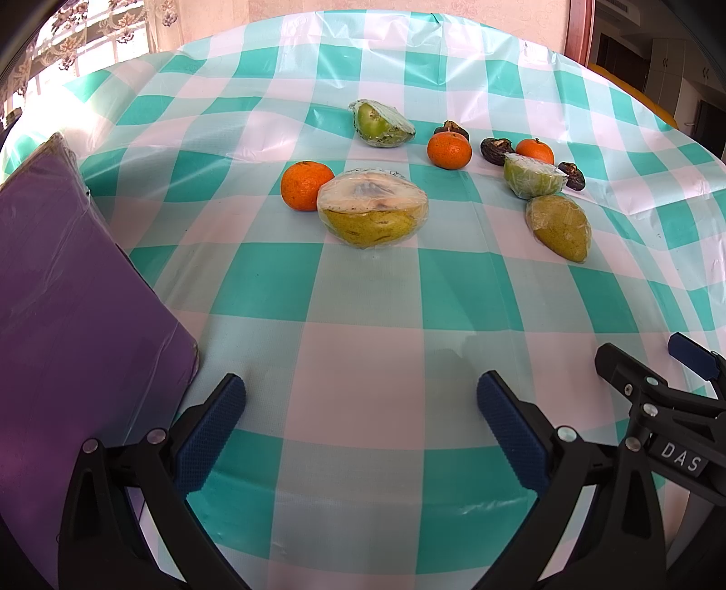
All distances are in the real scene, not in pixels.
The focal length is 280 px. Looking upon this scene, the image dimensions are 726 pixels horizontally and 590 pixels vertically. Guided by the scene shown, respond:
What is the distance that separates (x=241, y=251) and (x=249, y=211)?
45mm

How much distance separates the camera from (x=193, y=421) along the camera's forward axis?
0.232ft

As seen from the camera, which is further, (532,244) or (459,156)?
(459,156)

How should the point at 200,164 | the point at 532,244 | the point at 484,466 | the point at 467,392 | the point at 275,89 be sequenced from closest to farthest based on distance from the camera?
the point at 484,466 → the point at 467,392 → the point at 532,244 → the point at 200,164 → the point at 275,89

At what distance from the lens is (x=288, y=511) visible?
0.08 m

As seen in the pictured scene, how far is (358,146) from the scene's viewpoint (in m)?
0.26

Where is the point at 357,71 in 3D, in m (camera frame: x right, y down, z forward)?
(-0.006, -0.291, 0.273)

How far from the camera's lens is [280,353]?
12.5 centimetres

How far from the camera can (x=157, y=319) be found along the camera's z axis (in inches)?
3.47

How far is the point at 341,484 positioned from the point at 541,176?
23.8 cm

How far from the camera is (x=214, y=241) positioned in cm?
17.3

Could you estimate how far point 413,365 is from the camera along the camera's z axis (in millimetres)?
121

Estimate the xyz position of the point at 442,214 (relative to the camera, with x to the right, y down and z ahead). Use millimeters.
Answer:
(56, -59, 186)

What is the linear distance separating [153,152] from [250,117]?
0.10 metres

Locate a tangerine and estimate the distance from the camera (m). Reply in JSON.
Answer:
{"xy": [305, 185], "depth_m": 0.167}

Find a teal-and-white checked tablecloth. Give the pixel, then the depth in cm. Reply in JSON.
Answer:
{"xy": [363, 291], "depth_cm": 14.6}

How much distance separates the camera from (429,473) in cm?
9.3

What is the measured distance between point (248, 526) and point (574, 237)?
0.25m

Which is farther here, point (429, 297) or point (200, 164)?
point (200, 164)
